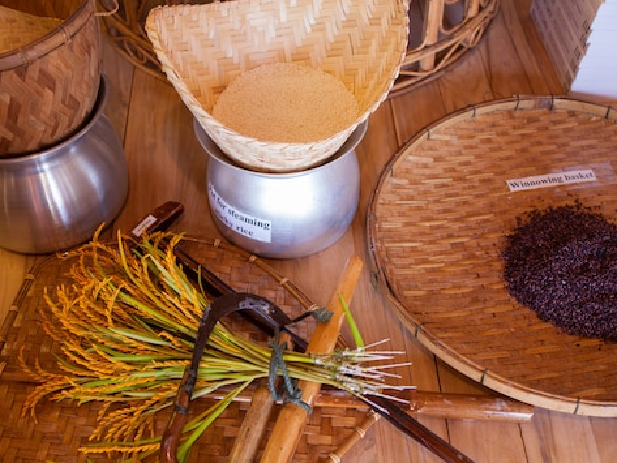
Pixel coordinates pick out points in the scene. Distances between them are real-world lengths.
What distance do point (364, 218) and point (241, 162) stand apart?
12.0 inches

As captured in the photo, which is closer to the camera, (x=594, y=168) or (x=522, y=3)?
(x=594, y=168)

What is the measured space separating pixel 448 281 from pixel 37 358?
24.6 inches

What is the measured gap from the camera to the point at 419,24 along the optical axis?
5.21 feet

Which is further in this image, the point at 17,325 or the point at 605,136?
the point at 605,136

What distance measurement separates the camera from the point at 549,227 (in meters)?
1.21

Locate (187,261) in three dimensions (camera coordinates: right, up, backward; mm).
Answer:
(-180, -44, -1109)

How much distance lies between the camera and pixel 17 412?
1010 millimetres

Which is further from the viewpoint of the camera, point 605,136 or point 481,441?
point 605,136

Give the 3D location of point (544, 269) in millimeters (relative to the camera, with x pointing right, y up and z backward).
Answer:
(356, -57, -1138)

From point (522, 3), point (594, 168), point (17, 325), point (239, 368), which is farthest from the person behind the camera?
point (522, 3)

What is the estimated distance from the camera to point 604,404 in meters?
0.98

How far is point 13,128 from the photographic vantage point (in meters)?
1.02

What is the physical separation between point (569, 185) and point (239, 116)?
23.3 inches

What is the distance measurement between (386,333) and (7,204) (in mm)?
618

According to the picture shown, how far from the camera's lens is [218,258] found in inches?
46.1

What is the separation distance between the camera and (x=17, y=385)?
104 cm

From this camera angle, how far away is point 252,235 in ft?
3.85

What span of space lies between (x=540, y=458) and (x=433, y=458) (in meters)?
0.15

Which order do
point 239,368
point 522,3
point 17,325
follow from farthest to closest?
point 522,3, point 17,325, point 239,368

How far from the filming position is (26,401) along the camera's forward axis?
38.6 inches

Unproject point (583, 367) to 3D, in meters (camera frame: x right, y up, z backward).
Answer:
(0.39, -0.19, -1.06)

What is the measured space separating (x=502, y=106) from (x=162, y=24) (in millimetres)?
634
